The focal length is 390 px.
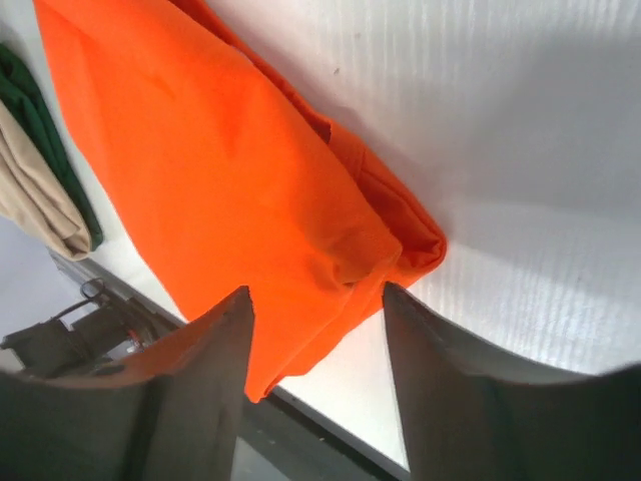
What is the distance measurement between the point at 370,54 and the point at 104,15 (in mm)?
126

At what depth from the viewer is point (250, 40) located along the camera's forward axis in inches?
7.06

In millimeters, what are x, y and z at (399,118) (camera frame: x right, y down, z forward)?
(30, -49, 150)

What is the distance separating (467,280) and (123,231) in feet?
1.250

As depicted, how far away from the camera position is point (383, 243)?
151 mm

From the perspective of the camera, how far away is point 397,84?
14.4 centimetres

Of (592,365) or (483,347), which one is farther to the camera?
(592,365)

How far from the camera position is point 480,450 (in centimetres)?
6.3

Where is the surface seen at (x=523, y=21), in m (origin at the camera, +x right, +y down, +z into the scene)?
(0.058, -0.064, 0.111)

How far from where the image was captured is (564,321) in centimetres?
14.4

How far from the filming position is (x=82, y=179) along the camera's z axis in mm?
432

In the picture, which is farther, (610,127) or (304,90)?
(304,90)

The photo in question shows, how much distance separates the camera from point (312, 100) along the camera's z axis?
0.564 ft

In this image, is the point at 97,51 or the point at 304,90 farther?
the point at 97,51

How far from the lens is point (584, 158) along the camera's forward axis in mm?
117

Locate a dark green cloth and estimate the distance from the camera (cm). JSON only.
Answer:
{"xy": [40, 115], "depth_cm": 39.1}

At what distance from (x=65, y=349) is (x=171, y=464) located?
54.2 cm

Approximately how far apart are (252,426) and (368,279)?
1.145ft
